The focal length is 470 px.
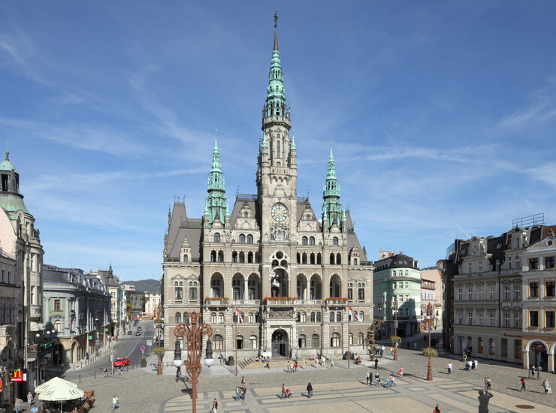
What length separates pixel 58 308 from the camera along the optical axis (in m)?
75.6

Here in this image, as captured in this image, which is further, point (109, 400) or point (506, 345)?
point (506, 345)

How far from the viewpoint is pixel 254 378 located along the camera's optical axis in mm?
63125

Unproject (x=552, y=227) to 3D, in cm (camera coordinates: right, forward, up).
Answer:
(4065, 6969, -306)

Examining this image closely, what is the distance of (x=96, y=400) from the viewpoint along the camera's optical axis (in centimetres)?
4934

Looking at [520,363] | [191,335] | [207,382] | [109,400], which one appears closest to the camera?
[191,335]

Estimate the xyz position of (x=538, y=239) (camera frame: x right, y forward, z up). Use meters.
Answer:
(38.99, 70.50, -4.89)

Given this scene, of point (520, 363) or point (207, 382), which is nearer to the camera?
point (207, 382)

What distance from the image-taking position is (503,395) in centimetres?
5047

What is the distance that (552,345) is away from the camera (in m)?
63.2

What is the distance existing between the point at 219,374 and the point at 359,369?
2031 cm

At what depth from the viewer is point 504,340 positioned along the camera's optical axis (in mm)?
73562

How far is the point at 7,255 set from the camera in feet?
157

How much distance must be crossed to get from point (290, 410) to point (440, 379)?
24196 millimetres

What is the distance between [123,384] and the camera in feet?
191

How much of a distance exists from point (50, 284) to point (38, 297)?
18.5m

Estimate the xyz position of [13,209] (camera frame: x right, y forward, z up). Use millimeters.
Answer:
(-29939, 53219, -382)

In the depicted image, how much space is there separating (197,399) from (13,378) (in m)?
17.8

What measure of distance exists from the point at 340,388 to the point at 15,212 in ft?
138

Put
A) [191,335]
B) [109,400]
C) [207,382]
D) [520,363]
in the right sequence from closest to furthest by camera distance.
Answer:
[191,335] < [109,400] < [207,382] < [520,363]

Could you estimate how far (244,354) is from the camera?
79.3 metres

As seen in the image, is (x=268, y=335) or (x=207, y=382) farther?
(x=268, y=335)

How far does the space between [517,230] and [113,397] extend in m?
62.1
